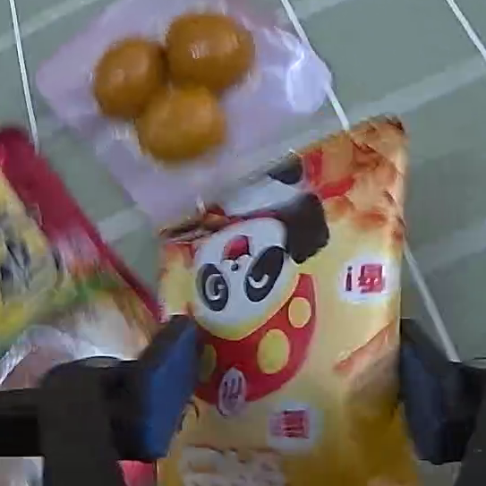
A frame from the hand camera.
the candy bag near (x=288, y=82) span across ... 7 centimeters
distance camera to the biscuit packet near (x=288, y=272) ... 12 centimeters
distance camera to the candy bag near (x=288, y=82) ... 22 centimeters
